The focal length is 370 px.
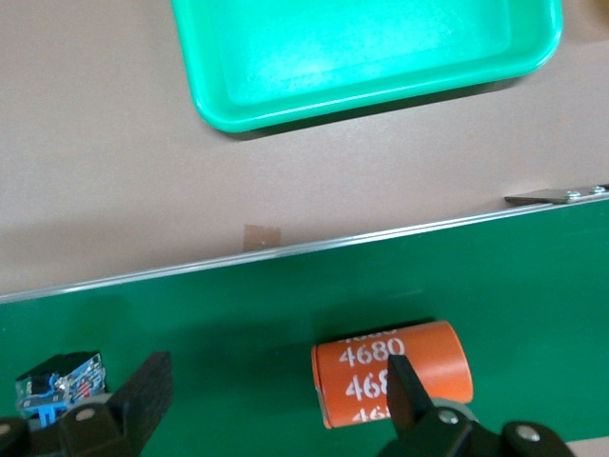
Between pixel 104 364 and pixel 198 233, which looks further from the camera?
pixel 198 233

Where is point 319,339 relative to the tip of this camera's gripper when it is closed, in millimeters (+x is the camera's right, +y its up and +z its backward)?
(18, -7, -62)

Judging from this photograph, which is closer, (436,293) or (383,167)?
(436,293)

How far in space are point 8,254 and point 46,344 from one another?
0.116 meters

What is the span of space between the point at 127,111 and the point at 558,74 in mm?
324

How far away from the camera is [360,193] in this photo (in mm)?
284

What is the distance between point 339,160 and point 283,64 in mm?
82

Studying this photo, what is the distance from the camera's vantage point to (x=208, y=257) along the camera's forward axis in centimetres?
29.4

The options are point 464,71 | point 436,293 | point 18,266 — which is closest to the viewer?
point 436,293

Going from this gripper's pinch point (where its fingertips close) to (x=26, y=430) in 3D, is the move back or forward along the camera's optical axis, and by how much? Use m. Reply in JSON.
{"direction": "back", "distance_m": 0.060}

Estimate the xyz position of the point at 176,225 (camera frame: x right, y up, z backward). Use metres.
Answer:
(-0.103, 0.004, -0.291)

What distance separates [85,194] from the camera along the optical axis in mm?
290

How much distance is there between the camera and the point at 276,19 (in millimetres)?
268

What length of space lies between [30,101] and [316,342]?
0.282 meters

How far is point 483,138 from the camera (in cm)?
27.5

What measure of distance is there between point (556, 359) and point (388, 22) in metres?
0.251

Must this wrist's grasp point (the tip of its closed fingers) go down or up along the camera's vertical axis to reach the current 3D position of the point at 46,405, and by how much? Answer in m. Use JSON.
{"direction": "down", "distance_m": 0.029}

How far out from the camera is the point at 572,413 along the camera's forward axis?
0.742ft

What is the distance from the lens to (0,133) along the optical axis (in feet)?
0.937

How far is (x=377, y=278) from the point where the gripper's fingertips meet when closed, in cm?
8.3

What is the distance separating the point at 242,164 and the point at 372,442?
21.3 centimetres

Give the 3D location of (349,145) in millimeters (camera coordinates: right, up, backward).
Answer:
(32, 64, -279)

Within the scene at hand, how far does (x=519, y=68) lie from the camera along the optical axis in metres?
0.246

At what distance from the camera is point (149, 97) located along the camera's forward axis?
0.914 ft

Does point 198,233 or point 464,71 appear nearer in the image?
point 464,71

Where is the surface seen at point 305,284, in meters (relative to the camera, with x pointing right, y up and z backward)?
(-0.001, -0.032, -0.221)

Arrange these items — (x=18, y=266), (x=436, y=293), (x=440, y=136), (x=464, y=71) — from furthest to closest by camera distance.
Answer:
1. (x=18, y=266)
2. (x=440, y=136)
3. (x=464, y=71)
4. (x=436, y=293)
